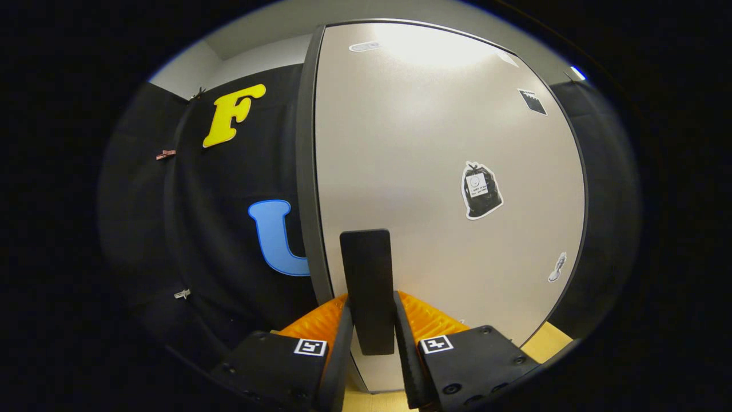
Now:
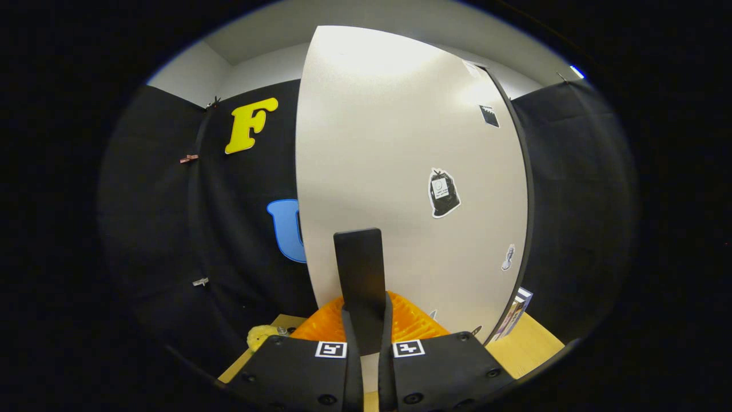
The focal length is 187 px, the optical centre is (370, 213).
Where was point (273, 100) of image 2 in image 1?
[261, 87]
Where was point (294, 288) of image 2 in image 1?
[284, 302]
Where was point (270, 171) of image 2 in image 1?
[252, 166]
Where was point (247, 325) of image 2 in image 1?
[237, 339]
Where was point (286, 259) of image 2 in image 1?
[271, 269]
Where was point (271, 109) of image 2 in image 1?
[257, 96]
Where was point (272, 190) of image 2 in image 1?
[254, 189]
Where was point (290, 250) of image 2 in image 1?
[276, 259]
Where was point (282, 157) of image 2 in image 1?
[266, 149]
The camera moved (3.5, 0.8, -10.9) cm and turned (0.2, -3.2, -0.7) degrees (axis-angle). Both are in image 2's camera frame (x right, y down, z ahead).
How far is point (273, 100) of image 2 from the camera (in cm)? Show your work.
In image 1: (261, 87)
Lens distortion: too large to triangulate
Depth ~ 61.3 cm
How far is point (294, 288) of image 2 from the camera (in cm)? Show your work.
In image 1: (284, 302)
Lens distortion: too large to triangulate
Depth ~ 65.6 cm
